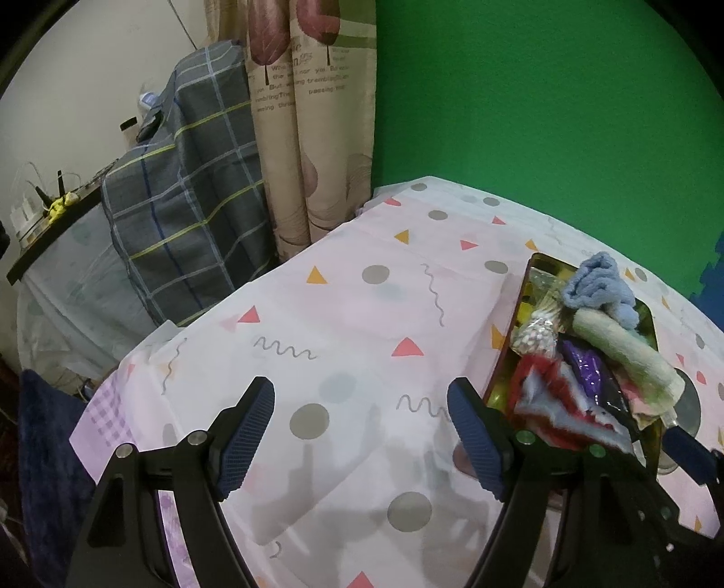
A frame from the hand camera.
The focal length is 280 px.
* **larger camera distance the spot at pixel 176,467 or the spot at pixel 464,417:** spot at pixel 464,417
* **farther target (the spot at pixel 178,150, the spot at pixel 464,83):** spot at pixel 178,150
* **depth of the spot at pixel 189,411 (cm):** 21.2
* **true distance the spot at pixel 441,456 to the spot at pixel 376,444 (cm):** 5.1
